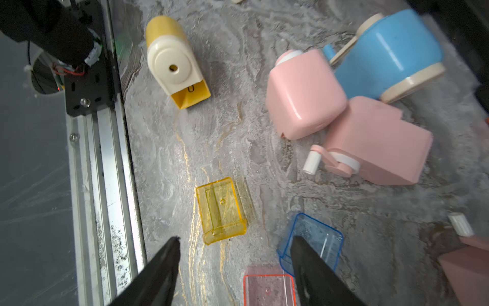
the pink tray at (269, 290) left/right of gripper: right
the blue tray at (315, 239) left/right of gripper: right
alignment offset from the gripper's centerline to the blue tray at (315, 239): right: 9.0 cm and down: 8.9 cm
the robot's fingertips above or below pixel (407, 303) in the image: above
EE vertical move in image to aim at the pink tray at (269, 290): down
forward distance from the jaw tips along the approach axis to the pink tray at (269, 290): 4.6 cm
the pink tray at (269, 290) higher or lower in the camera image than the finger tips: lower
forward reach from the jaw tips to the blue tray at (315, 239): 7.4 cm
